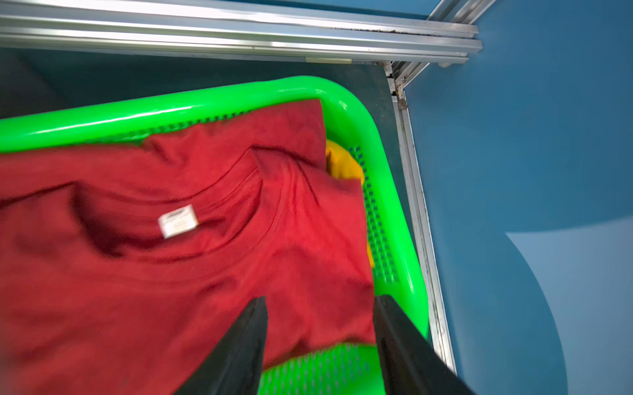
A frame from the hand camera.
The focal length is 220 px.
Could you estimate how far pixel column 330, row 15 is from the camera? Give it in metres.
0.249

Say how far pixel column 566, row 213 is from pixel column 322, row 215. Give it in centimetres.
23.2

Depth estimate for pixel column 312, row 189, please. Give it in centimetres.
20.5

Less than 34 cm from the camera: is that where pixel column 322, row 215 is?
yes

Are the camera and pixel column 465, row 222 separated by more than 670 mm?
no

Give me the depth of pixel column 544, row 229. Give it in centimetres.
22.7

